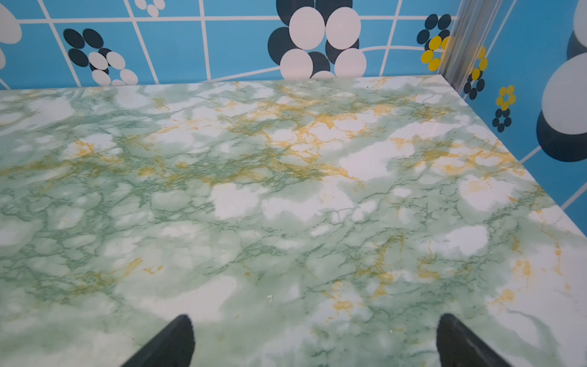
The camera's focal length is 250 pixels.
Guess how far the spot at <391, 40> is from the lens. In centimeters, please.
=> about 39.7 cm
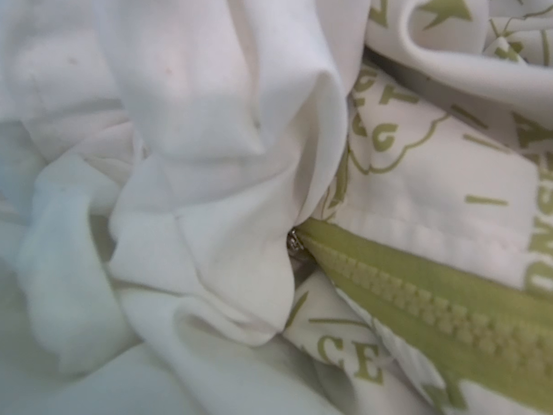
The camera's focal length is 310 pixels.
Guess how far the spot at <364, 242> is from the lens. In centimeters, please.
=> about 7.5 cm
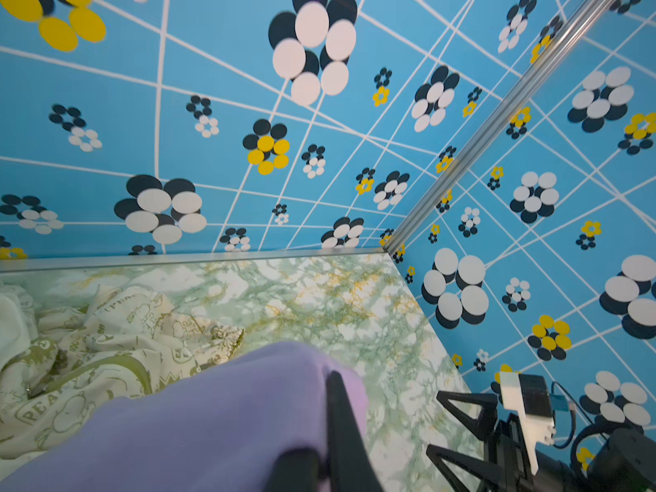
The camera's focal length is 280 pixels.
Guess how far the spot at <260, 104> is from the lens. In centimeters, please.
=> about 45.9 cm
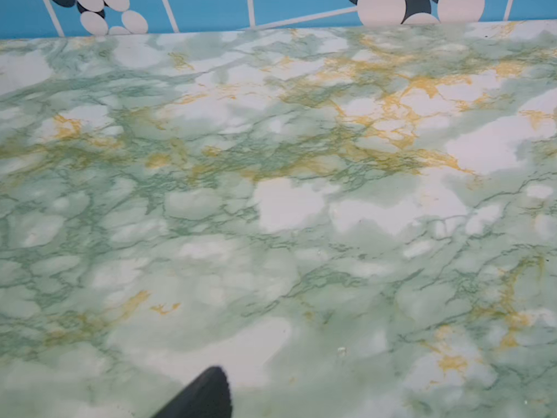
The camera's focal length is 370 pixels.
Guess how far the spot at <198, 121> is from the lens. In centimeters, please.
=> about 31.3 cm
